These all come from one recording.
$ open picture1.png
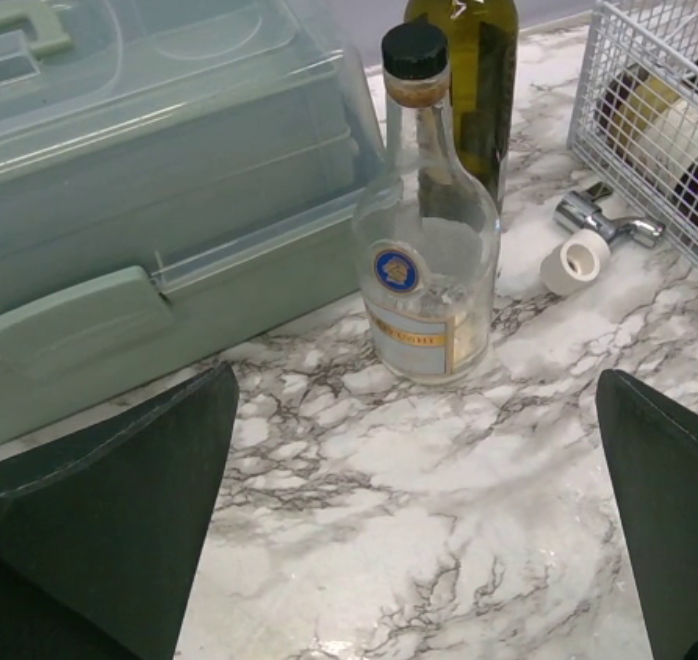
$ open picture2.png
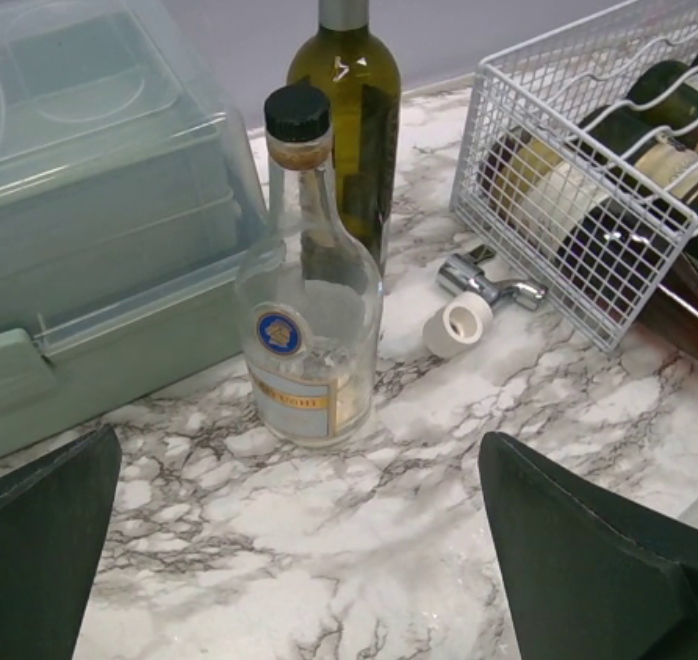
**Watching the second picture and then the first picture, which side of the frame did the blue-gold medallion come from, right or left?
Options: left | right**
left

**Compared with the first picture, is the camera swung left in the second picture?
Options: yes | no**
no

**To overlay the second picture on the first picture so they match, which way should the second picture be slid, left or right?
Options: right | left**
right

